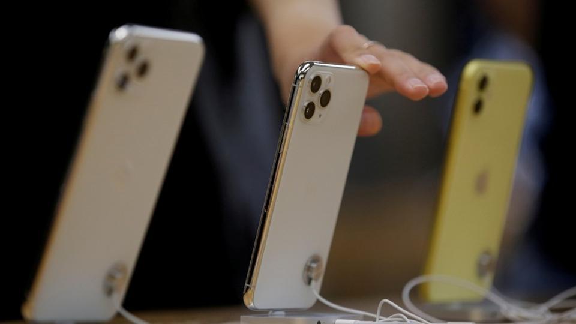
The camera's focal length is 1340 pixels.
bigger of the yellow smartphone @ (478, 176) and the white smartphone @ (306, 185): The yellow smartphone.
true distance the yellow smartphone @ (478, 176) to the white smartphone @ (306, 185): 197mm.
